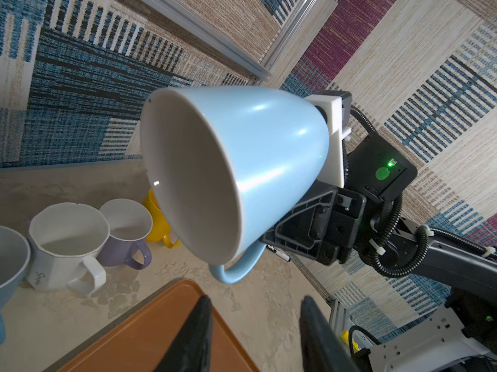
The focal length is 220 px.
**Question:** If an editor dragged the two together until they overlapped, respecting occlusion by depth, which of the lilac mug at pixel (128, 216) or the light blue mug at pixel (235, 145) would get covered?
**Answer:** The lilac mug.

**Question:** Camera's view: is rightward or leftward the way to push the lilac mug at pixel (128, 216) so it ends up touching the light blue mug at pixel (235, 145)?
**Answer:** Rightward.

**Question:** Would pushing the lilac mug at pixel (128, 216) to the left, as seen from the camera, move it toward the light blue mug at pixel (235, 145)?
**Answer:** No.

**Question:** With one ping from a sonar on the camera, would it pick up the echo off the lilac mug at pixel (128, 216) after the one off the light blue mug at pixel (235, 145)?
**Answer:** Yes.

